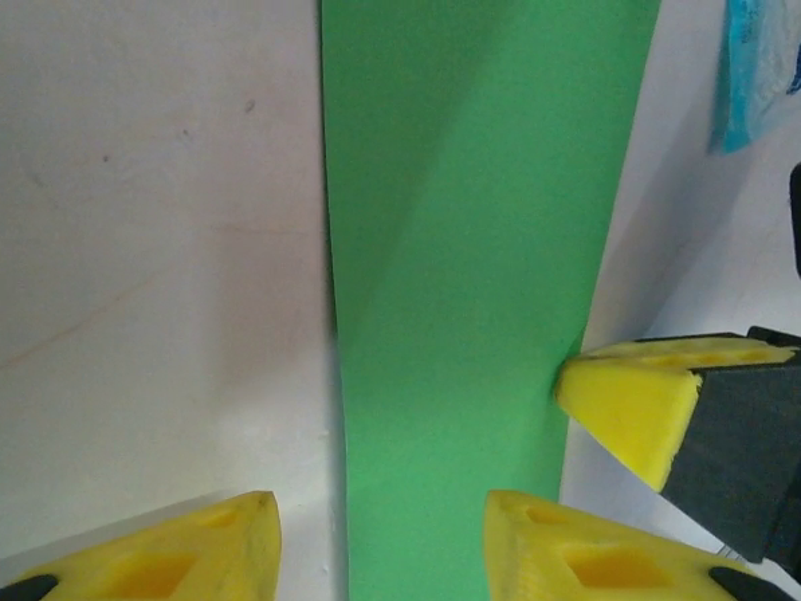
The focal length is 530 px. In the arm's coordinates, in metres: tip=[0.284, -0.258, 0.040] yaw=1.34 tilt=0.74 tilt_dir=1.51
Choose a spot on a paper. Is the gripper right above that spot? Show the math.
Paper: pixel (479, 268)
Spot straight below the gripper: (306, 462)
Error right in the image ≈ 0.051 m
Error up in the image ≈ 0.033 m
Image right, in the arm's axes = (cos(yaw), sin(yaw)) = (cos(1.34), sin(1.34)) = (0.229, 0.973)
Image up, in the arm's axes = (-sin(yaw), cos(yaw)) = (-0.973, 0.229)
Move = error right · image right + error up · image up = 0.051 · (0.229, 0.973) + 0.033 · (-0.973, 0.229) = (-0.020, 0.057) m
Goal = tip + move = (0.284, -0.258) + (-0.020, 0.057) = (0.264, -0.201) m
Length of the move = √((-0.020)² + 0.057²) = 0.060 m
Lined up (within 0.02 m)? 0.060 ≥ 0.02, so no
